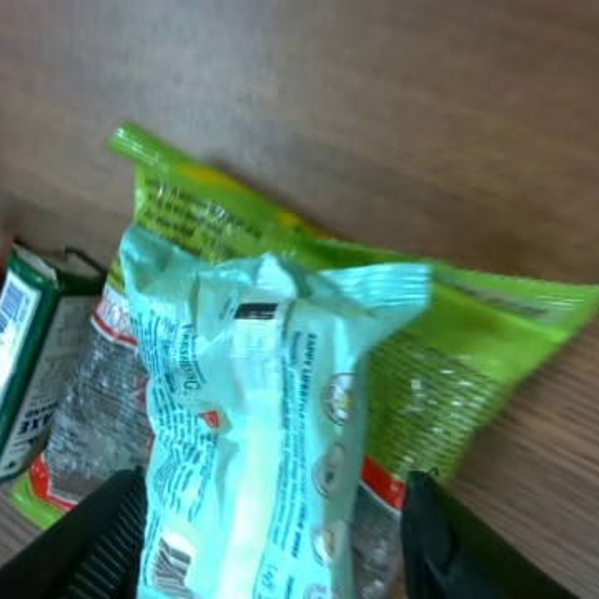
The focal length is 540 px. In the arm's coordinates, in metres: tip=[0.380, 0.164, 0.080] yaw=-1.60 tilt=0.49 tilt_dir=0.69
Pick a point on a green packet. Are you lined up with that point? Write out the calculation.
Green packet: pixel (54, 280)
Where the gripper would land: (320, 437)
Offset right in the picture ≈ -0.102 m
Offset up in the picture ≈ 0.034 m
Picture right, in the arm's axes = (cos(yaw), sin(yaw)) = (cos(-1.60), sin(-1.60)) = (-0.029, -1.000)
Picture up, in the arm's axes = (-sin(yaw), cos(yaw)) = (1.000, -0.029)
Move = offset right × picture right + offset up × picture up = -0.102 × (-0.029, -1.000) + 0.034 × (1.000, -0.029) = (0.037, 0.101) m
Goal = tip + move = (0.380, 0.164) + (0.037, 0.101) = (0.417, 0.265) m
Length of the move = √(0.037² + 0.101²) = 0.108 m
Lined up (within 0.02 m)? 0.108 ≥ 0.02, so no
